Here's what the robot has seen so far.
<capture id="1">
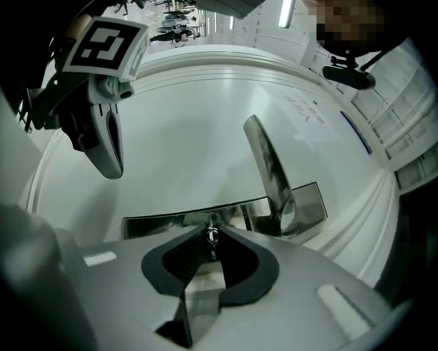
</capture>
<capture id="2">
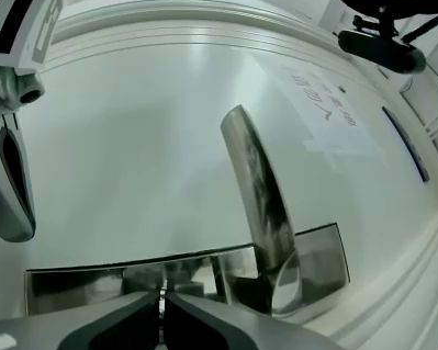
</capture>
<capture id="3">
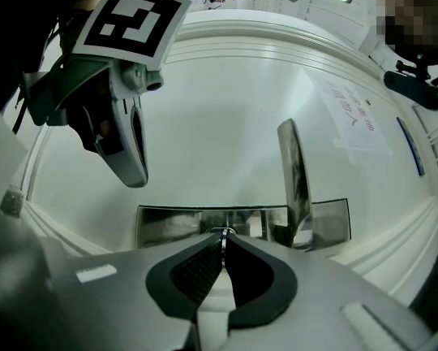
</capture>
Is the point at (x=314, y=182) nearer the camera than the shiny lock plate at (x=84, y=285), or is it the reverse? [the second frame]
shiny lock plate at (x=84, y=285)
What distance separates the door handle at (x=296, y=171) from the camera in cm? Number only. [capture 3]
10.2
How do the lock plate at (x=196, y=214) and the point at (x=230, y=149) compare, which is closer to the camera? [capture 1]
lock plate at (x=196, y=214)
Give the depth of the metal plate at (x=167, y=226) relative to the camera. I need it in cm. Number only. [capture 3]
15.8
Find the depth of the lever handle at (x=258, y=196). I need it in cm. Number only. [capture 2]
10.1
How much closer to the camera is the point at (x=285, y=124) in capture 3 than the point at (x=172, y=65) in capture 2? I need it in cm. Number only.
16.2
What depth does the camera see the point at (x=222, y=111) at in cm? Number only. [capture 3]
21.5
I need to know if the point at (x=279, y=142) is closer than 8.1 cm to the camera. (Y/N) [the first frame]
N
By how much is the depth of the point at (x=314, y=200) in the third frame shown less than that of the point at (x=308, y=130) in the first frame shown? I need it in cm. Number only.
6.8
